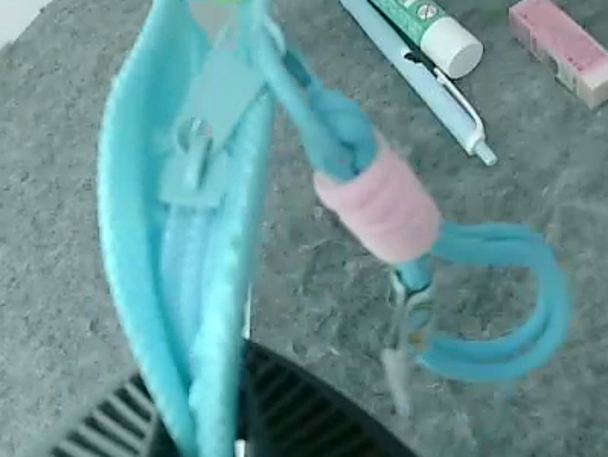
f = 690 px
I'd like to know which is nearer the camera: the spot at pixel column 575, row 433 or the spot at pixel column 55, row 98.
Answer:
spot at pixel column 575, row 433
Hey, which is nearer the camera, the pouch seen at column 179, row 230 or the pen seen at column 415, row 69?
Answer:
pouch
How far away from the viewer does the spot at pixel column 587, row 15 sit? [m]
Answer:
0.316
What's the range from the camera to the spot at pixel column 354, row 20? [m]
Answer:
0.361
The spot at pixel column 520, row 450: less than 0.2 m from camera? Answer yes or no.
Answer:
No.
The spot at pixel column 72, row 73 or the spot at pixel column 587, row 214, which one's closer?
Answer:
spot at pixel column 587, row 214
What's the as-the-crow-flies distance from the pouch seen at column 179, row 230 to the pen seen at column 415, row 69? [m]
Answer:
0.245
